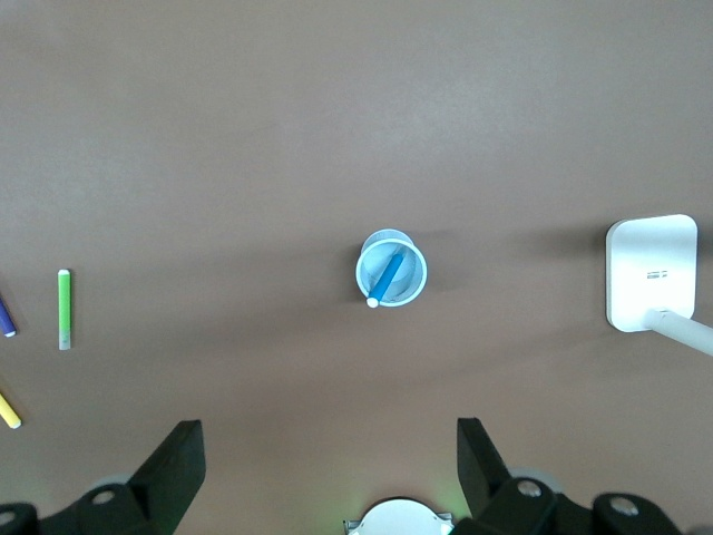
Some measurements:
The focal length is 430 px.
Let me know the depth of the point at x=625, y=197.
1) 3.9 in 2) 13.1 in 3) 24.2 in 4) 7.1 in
3) 24.2 in
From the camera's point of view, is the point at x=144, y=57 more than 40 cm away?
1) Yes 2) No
1) Yes
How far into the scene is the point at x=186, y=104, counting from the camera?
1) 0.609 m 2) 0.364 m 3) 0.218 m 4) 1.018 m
1) 0.609 m
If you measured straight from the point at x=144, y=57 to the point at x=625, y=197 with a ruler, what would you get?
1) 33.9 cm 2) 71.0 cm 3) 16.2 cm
2) 71.0 cm
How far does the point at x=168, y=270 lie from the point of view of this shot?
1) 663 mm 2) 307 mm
1) 663 mm
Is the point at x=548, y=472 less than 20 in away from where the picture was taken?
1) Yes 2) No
2) No
